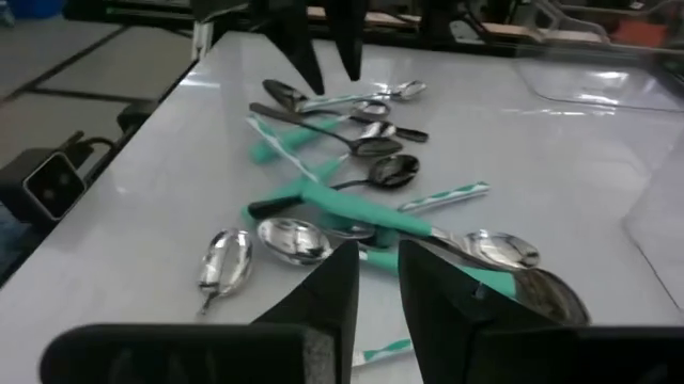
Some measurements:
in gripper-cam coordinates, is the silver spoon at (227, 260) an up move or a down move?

Move the hand down.

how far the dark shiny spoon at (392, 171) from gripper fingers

I'd put it at 0.226m.

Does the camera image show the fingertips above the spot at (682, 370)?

Yes.

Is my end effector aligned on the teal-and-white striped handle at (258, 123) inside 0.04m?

No.

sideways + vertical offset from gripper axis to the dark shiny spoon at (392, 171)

The gripper should go 0.035m right and 0.040m down.

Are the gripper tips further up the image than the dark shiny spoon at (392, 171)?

No.

